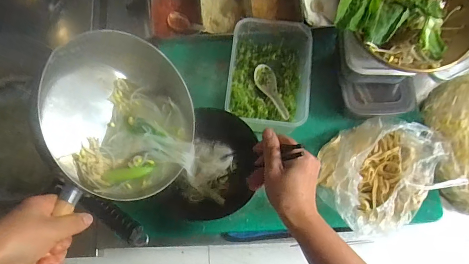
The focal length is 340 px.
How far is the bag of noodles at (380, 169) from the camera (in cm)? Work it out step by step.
Edge pixels: (318, 153), (443, 153)
Real span: about 21.6 cm
Apparent span = 443 - 318 = 125 px
Distance from the camera = focal length * real span / apparent span = 340 * 21.6 / 125 = 58.8 cm
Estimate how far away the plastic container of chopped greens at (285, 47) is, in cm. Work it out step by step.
Edge pixels: (260, 19), (260, 132)
Real span: about 22.0 cm
Apparent span = 132 - 19 = 113 px
Distance from the camera = focal length * real span / apparent span = 340 * 22.0 / 113 = 66.2 cm
